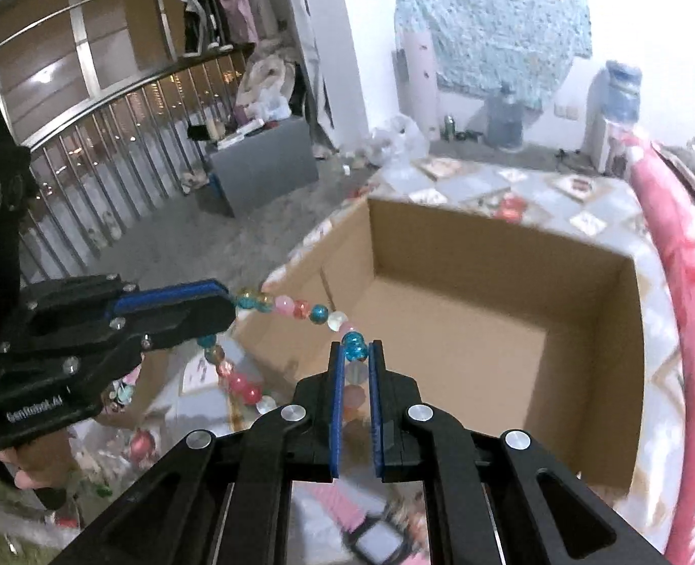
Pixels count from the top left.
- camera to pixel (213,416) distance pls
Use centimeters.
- 29.3 centimeters
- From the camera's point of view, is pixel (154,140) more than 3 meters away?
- no
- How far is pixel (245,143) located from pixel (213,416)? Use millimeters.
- 1462 millimeters
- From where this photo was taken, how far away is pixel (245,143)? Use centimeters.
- 141.9 centimeters
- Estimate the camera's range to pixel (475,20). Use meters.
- 1.333 meters
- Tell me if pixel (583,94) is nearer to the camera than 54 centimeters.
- no
